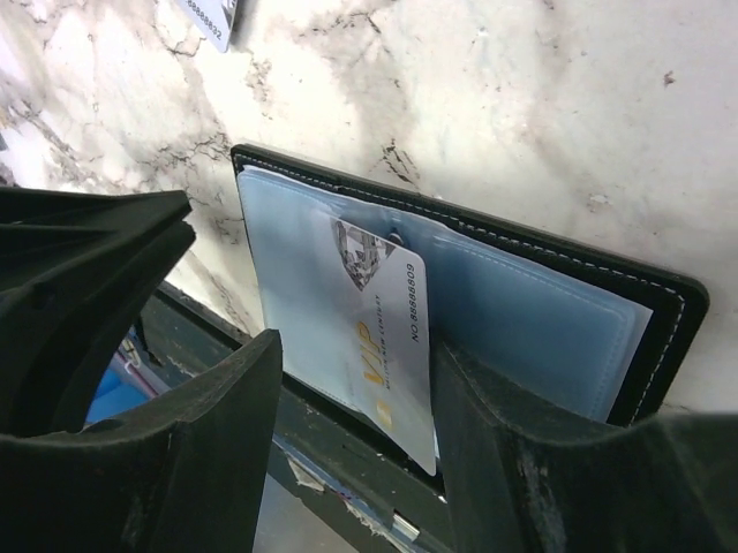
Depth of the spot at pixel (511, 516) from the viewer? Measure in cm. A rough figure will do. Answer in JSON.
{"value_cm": 6}

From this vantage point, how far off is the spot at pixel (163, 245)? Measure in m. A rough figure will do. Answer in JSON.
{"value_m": 0.20}

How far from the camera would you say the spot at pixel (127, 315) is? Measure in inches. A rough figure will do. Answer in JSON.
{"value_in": 7}

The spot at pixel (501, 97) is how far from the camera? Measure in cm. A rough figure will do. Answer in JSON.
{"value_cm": 10}

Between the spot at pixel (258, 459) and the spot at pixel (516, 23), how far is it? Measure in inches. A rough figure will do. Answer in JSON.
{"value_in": 5}

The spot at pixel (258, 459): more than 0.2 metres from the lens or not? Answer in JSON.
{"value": false}

